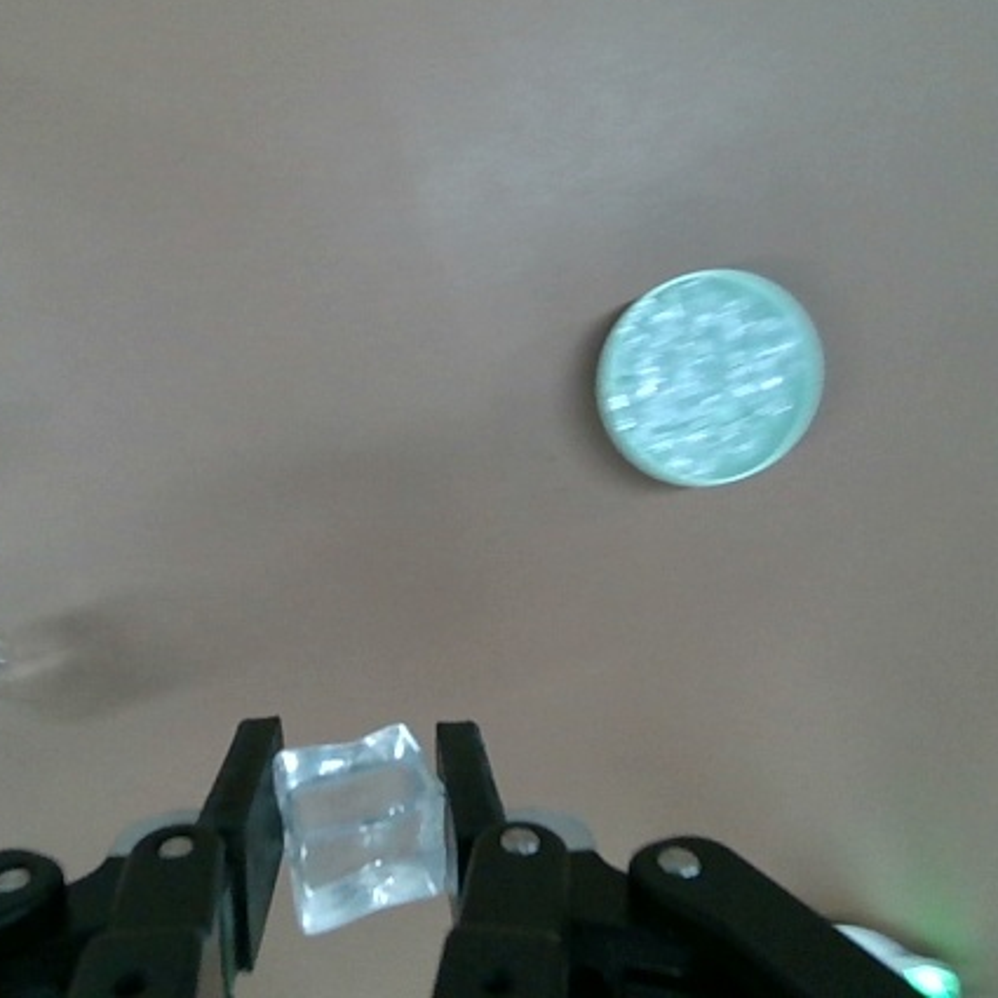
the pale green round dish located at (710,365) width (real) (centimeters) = 14.0
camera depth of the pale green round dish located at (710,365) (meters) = 0.577
